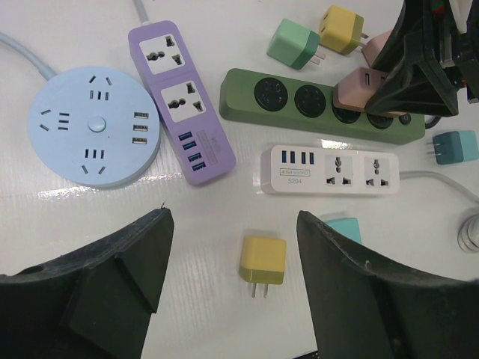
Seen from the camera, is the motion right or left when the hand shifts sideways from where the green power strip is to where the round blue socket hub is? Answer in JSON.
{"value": "left"}
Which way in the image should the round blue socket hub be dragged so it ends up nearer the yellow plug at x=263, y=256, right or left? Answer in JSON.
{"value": "right"}
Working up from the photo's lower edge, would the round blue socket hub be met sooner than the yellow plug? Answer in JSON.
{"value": "no"}
